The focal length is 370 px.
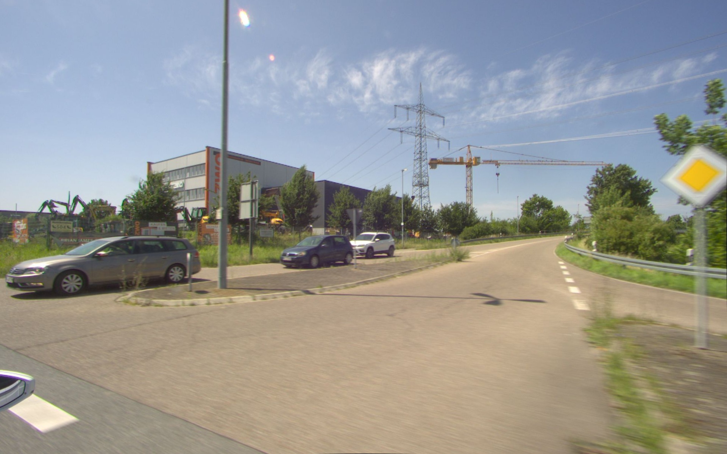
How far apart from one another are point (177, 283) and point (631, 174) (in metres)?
65.2

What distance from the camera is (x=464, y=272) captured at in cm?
1622

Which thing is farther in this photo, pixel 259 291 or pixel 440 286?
pixel 440 286

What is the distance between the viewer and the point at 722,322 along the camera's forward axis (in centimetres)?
742

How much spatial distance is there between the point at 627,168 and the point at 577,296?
190 ft

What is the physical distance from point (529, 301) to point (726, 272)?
24.5ft

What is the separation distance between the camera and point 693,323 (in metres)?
7.31

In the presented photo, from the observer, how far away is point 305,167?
131 ft

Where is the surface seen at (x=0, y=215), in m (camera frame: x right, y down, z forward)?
(-25.41, -1.27, 26.01)

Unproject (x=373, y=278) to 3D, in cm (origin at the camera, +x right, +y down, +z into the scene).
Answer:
(31, 146, 1277)

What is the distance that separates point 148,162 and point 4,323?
221 ft

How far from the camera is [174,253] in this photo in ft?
38.1

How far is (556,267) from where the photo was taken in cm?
2028

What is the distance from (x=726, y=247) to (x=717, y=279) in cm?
318

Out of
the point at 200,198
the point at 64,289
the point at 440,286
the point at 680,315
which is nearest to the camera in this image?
the point at 680,315

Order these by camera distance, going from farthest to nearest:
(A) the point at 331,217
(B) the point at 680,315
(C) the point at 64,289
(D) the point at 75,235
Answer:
(A) the point at 331,217
(D) the point at 75,235
(C) the point at 64,289
(B) the point at 680,315

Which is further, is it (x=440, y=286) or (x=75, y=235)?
(x=75, y=235)

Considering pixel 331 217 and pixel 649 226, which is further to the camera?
pixel 331 217

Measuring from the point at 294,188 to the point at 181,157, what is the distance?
3000 cm

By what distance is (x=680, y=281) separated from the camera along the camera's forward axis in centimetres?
1251

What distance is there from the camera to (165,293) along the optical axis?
9118mm

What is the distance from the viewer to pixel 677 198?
17.5 ft

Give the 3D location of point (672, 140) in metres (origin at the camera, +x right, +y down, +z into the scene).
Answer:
(12.50, -3.65, 15.07)
